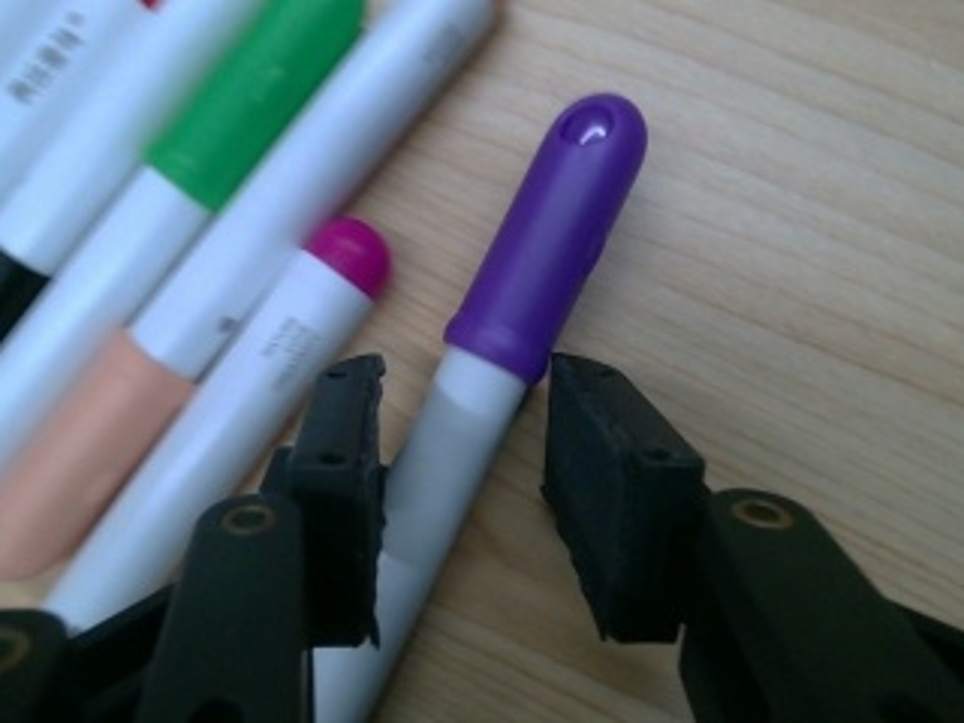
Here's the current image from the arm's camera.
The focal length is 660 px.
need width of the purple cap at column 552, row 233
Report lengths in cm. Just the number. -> 1.5
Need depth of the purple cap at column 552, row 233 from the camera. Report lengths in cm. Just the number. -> 10.1
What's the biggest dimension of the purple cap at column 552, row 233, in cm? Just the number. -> 4.5
